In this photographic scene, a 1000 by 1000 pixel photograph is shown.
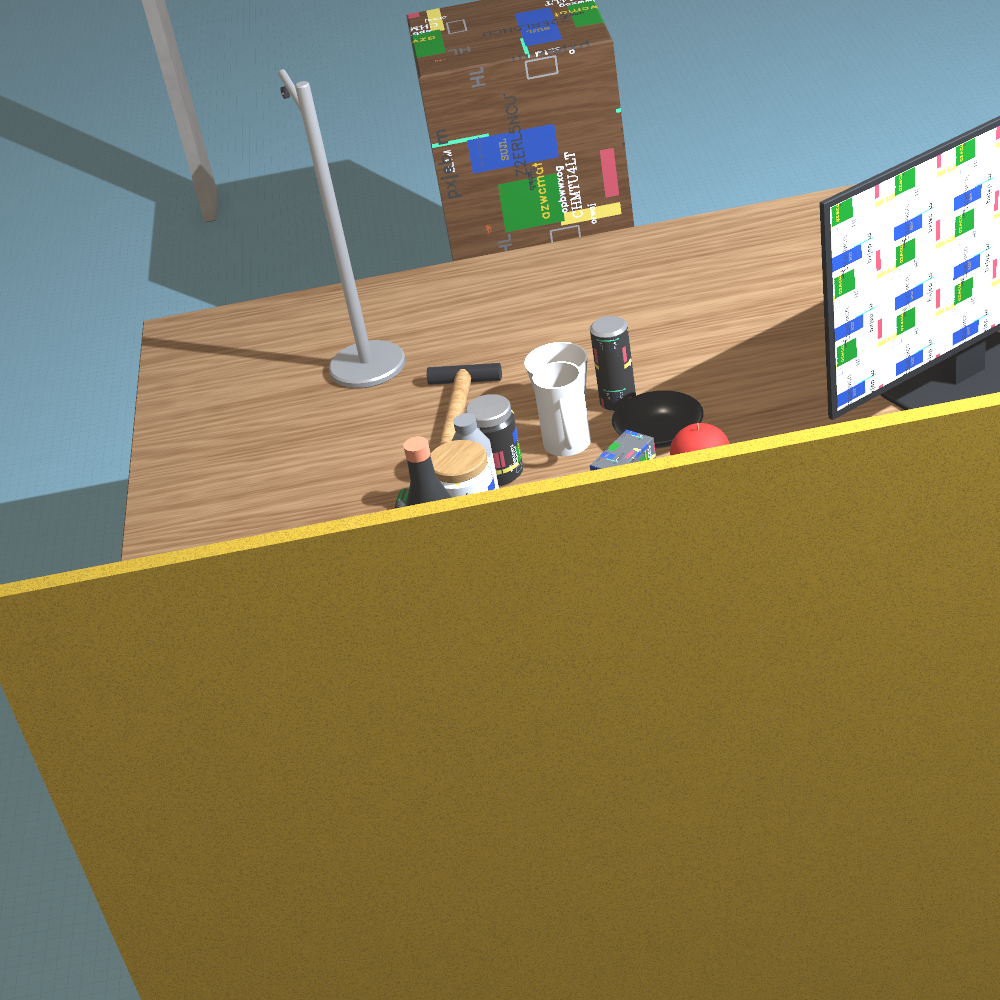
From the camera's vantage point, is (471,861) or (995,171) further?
(995,171)

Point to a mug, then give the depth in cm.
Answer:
(561, 408), 232.9 cm

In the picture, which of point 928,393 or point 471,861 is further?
point 928,393

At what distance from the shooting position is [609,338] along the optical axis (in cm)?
239.0

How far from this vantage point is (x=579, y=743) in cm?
190.0

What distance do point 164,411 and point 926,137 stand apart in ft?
8.03

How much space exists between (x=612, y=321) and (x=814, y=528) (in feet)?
2.39

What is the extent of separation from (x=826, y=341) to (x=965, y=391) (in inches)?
11.49

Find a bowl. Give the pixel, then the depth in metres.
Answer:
(657, 415), 2.439 metres

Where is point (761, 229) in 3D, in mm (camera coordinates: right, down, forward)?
(429, -444, 2823)

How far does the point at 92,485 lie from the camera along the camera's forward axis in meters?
3.66

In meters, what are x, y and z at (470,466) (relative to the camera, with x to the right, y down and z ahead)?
(-0.037, -0.042, 2.183)

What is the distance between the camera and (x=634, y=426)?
2.43 m

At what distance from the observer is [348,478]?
2.44 m

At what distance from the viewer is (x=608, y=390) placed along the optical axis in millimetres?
2446

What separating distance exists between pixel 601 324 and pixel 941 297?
0.46 metres

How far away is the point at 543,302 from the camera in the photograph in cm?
274.2

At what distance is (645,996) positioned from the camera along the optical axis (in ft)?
7.15

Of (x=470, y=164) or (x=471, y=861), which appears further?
(x=470, y=164)
